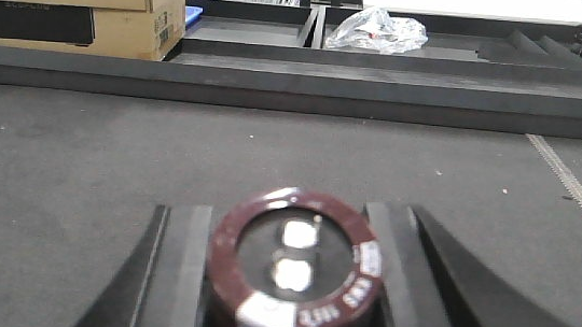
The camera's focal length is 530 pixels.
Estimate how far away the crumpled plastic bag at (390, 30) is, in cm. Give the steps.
Actual span ≈ 28.0 cm
Endpoints: (338, 26), (426, 34)
Span in pixels = √((426 - 338)² + (34 - 26)²) = 88 px
Depth = focal length · actual span / span in pixels = 530 · 28.0 / 88 = 168.6 cm
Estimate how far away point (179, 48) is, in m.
1.259
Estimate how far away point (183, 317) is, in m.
0.080
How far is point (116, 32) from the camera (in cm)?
101.4
